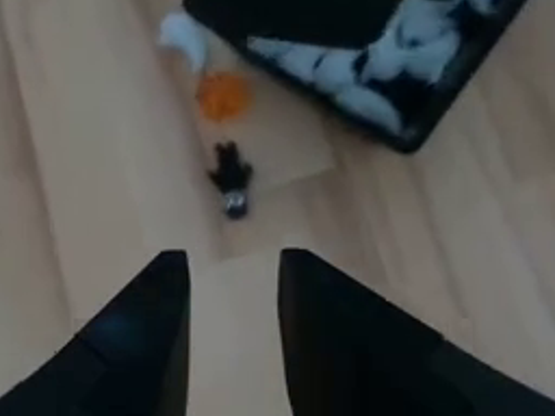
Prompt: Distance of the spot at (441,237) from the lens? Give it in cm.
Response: 31.9 centimetres.

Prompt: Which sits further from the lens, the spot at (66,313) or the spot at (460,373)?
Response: The spot at (66,313).

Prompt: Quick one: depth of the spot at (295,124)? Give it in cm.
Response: 33.1 centimetres.

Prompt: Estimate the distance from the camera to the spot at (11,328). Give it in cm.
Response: 31.1 centimetres.

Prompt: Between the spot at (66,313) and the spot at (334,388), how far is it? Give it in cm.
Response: 24.9 centimetres.

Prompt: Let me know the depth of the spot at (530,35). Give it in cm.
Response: 33.9 centimetres.

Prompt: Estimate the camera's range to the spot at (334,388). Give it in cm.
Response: 8.6 centimetres.

